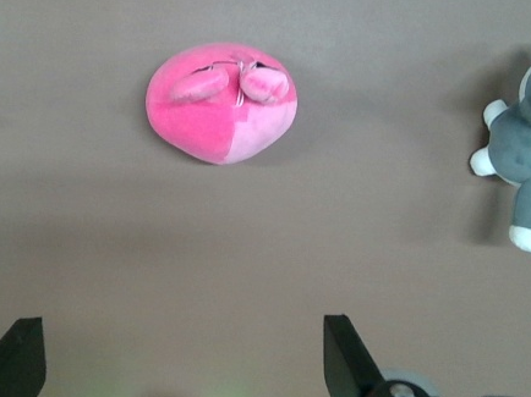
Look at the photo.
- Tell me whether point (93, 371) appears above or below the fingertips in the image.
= below
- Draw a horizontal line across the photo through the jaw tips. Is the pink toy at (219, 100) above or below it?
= above
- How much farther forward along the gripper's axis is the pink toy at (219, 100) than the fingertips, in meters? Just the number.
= 0.37
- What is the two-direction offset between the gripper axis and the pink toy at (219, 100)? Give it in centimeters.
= 2 right; 7 up
